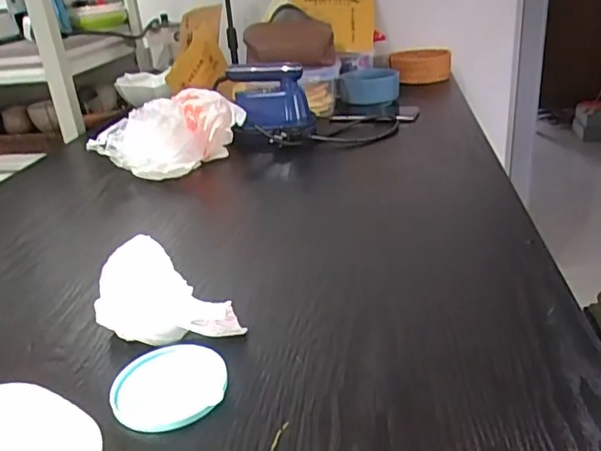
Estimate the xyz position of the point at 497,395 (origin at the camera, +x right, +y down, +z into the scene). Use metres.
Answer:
(0.132, 0.114, 0.367)

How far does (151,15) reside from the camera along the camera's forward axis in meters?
1.387

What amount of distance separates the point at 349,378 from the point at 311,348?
0.150 ft

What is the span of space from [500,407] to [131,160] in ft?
1.952

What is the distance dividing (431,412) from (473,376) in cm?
4.8

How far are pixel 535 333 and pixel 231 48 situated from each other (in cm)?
105.6

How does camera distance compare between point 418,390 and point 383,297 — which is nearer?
point 418,390

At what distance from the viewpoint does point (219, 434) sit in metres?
0.359

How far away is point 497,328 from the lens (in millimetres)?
428

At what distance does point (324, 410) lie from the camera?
0.366m

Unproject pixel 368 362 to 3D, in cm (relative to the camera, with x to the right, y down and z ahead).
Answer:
(5.1, 10.3, 40.9)

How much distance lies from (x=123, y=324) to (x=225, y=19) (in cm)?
91.8

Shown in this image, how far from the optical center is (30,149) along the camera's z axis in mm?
1265

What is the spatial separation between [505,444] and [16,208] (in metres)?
1.289

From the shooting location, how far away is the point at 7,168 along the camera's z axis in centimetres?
127.0

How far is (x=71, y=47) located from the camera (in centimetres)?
122.3

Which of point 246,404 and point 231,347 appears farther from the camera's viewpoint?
point 231,347

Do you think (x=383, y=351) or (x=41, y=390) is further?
(x=383, y=351)

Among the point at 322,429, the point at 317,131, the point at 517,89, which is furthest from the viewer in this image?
the point at 517,89

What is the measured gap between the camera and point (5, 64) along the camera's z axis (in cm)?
107.7

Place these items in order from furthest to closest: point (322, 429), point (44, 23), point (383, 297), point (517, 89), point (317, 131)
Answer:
point (517, 89), point (44, 23), point (317, 131), point (383, 297), point (322, 429)

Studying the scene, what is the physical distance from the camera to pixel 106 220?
828mm

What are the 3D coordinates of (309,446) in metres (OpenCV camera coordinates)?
(0.005, 0.139, 0.344)
